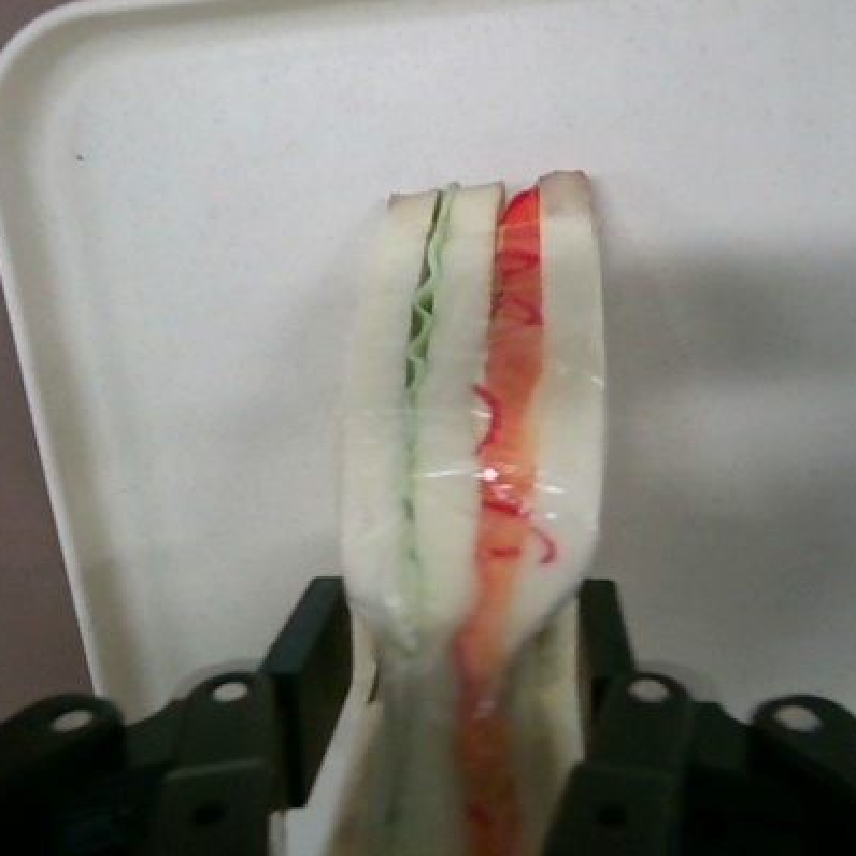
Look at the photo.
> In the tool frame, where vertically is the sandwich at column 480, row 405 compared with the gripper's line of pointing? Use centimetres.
The sandwich at column 480, row 405 is 4.3 cm up.
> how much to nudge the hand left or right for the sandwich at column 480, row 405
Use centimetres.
Around 0.3 cm to the right.
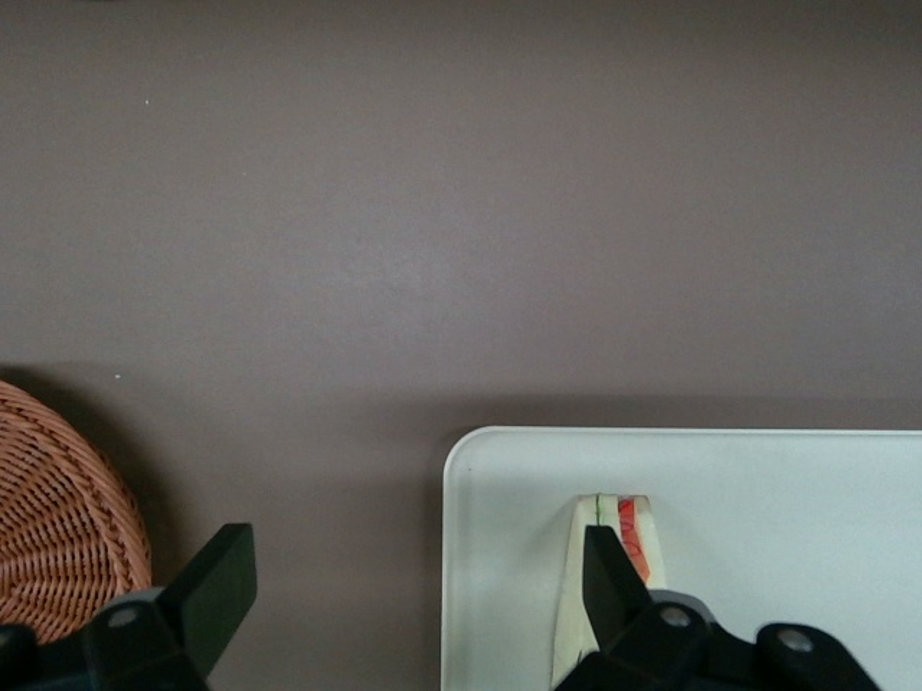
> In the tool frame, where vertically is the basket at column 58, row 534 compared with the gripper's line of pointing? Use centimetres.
The basket at column 58, row 534 is 9.7 cm down.
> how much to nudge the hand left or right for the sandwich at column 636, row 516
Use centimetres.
Around 12.6 cm to the right.
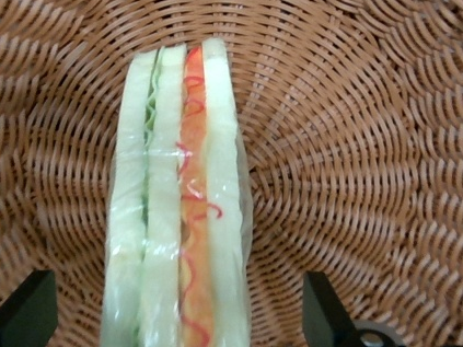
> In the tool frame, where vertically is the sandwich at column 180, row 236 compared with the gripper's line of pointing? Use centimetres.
The sandwich at column 180, row 236 is 2.2 cm up.
